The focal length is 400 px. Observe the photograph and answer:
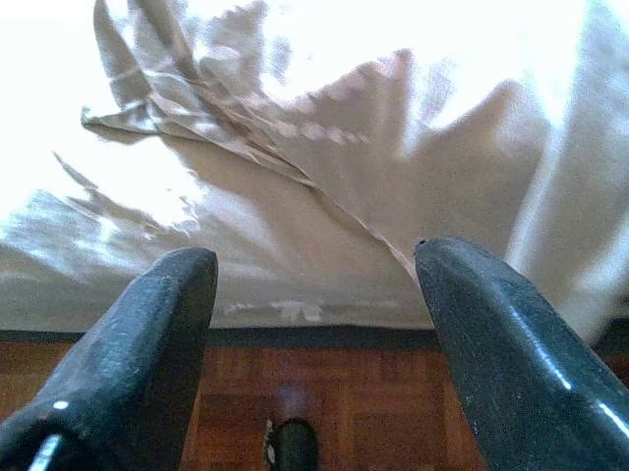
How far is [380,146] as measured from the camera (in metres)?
0.191

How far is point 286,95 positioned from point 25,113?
0.249 metres

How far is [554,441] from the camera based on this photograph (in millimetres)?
55

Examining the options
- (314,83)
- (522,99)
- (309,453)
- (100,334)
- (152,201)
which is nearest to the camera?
(100,334)

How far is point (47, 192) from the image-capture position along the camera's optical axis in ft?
0.993

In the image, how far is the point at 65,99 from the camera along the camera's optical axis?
1.037ft

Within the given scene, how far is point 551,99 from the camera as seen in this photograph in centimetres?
14.9

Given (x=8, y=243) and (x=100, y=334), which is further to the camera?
(x=8, y=243)

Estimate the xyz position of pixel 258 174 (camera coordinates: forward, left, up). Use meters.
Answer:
(0.283, 0.040, 0.041)

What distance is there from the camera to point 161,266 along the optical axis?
78mm

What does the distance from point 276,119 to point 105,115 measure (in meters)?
0.167

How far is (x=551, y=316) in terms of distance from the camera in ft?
0.206

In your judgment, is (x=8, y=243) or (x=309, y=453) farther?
(x=309, y=453)

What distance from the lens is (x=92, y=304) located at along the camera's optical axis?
338 millimetres

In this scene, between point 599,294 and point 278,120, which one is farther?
point 278,120

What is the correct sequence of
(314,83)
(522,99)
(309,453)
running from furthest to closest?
1. (309,453)
2. (314,83)
3. (522,99)

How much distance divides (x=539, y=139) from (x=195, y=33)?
0.612 ft

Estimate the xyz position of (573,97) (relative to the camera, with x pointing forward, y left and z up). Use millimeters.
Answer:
(146, -97, 50)

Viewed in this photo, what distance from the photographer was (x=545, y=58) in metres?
0.151

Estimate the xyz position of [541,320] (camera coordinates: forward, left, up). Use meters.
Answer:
(0.062, -0.036, -0.014)

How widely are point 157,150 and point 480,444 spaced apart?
287 mm

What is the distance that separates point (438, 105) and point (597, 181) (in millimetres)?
68

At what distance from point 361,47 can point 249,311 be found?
0.241m
